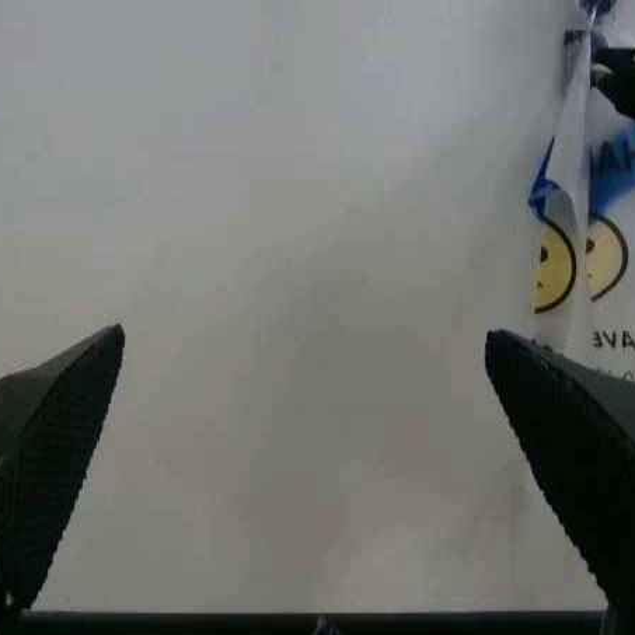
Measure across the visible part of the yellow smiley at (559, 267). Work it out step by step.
Actual size: about 4.1 cm
Endpoints: (538, 265), (575, 269)
Size in pixels = sqrt((575 - 538)^2 + (269 - 265)^2) = 37 px
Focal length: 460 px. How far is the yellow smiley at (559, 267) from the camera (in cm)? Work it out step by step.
Depth = focal length * actual size / size in pixels = 460 * 4.1 / 37 = 51.0 cm
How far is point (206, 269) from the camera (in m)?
0.523
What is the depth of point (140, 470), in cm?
58.5
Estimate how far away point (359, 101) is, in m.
0.475
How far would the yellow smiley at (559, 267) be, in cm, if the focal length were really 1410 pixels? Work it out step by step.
Depth = focal length * actual size / size in pixels = 1410 * 4.1 / 37 = 156.2 cm
